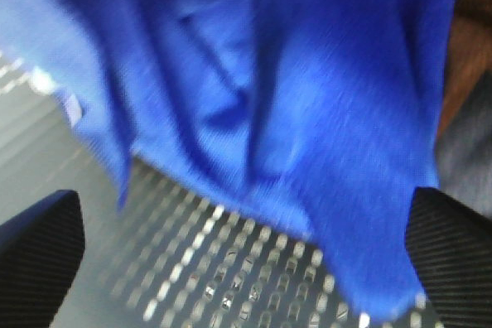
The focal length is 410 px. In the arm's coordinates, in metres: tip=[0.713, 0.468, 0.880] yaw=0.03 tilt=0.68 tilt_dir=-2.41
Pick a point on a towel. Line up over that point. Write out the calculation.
Towel: at (313, 96)
Spot straight below the gripper: (327, 101)
Error right in the picture ~ -0.006 m
Error up in the picture ~ -0.001 m
Picture right, in the arm's axes = (cos(yaw), sin(yaw)) = (cos(0.03), sin(0.03)) = (1.000, 0.030)
Picture up, in the arm's axes = (-sin(yaw), cos(yaw)) = (-0.030, 1.000)
Move = error right * picture right + error up * picture up = -0.006 * (1.000, 0.030) + (-0.001) * (-0.030, 1.000) = (-0.006, -0.001) m
Goal = tip + move = (0.713, 0.468) + (-0.006, -0.001) = (0.707, 0.467) m
Length of the move = sqrt((-0.006)**2 + (-0.001)**2) = 0.006 m
Lined up to begin with (within 0.02 m)? 0.006 < 0.02, so yes
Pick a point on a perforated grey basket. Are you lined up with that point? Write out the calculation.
Perforated grey basket: at (231, 277)
Spot straight below the gripper: (327, 101)
Error right in the picture ~ -0.019 m
Error up in the picture ~ -0.109 m
Picture right, in the arm's axes = (cos(yaw), sin(yaw)) = (cos(0.03), sin(0.03)) = (1.000, 0.030)
Picture up, in the arm's axes = (-sin(yaw), cos(yaw)) = (-0.030, 1.000)
Move = error right * picture right + error up * picture up = -0.019 * (1.000, 0.030) + (-0.109) * (-0.030, 1.000) = (-0.016, -0.110) m
Goal = tip + move = (0.713, 0.468) + (-0.016, -0.110) = (0.697, 0.358) m
Length of the move = sqrt((-0.016)**2 + (-0.110)**2) = 0.111 m
Lined up (within 0.02 m)? 0.111 >= 0.02, so no
